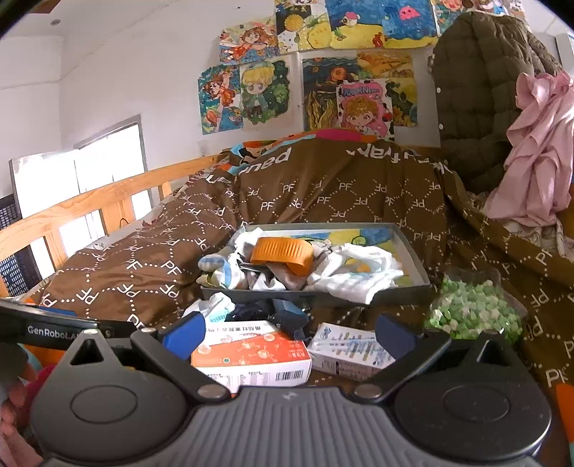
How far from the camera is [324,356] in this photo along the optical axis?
0.287 metres

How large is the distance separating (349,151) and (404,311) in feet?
1.899

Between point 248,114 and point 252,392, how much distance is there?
4.512 feet

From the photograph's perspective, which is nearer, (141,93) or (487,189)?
(487,189)

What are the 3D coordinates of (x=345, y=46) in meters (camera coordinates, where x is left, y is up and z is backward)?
(-0.255, 0.941, -0.951)

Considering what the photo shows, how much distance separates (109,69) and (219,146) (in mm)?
1216

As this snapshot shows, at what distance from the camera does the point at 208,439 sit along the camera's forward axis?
39 mm

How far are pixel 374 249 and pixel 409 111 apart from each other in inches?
39.13

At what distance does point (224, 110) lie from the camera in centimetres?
123.1

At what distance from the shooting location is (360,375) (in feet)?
0.889

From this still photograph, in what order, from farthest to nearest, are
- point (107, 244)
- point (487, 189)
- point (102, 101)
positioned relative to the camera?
point (102, 101) > point (487, 189) > point (107, 244)

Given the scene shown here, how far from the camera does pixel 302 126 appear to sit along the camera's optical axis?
1.174 m

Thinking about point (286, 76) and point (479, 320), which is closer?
point (479, 320)

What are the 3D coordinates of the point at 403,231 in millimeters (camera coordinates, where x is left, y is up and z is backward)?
(-262, 42, -581)

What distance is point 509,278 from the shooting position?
32.3 cm

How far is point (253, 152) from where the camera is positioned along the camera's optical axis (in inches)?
43.69

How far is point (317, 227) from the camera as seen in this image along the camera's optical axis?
1.999 feet
